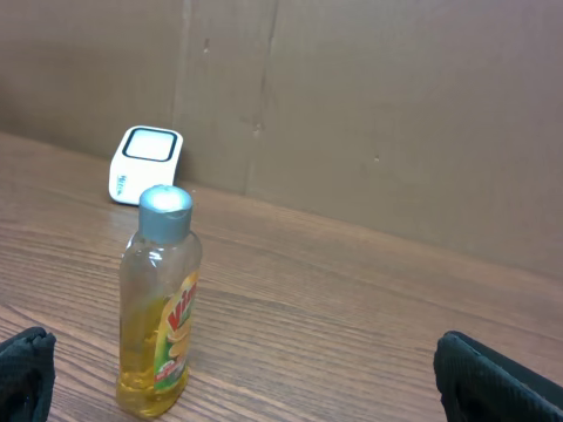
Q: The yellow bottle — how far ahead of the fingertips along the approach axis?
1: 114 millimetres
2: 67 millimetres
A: 1
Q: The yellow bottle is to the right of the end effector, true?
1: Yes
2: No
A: 2
